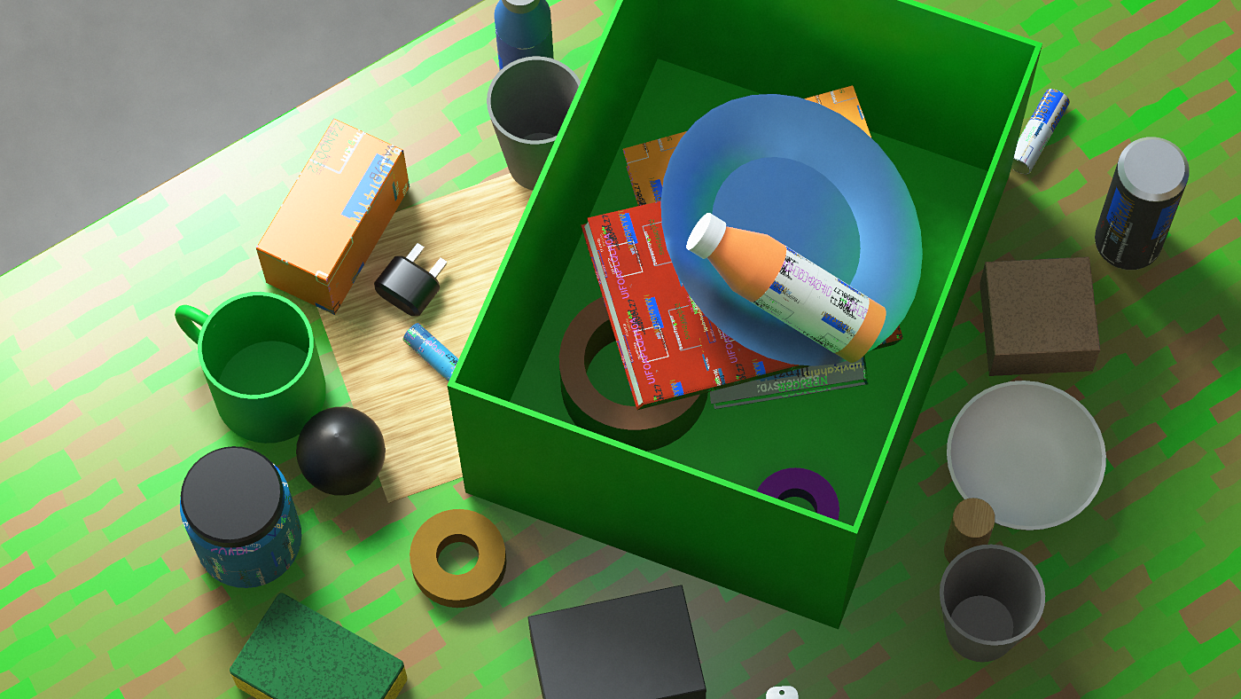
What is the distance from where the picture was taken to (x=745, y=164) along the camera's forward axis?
7.228 feet

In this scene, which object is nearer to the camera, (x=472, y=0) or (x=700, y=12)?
(x=700, y=12)

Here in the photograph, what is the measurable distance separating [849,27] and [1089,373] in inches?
12.83

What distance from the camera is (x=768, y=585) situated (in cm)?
221.3

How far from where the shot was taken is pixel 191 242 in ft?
7.777

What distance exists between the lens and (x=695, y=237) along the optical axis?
2.118 m

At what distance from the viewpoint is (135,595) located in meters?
2.261

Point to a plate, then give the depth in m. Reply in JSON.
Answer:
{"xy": [794, 201], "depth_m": 2.209}

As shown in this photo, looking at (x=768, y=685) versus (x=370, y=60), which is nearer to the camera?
(x=768, y=685)

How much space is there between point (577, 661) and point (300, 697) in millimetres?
203

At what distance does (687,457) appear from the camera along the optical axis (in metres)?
2.295

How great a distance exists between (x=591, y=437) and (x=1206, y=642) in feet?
1.671

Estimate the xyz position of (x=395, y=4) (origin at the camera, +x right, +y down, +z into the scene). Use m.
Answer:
(-0.251, -0.385, 3.374)

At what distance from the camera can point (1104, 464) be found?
7.405ft

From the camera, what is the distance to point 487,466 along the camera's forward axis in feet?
7.254

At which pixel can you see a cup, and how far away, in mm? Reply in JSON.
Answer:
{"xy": [990, 600], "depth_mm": 2248}

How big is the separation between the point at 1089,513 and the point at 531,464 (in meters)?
0.434

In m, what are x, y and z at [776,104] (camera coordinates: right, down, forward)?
(0.114, -0.180, 2.217)

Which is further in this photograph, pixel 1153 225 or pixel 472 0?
pixel 472 0
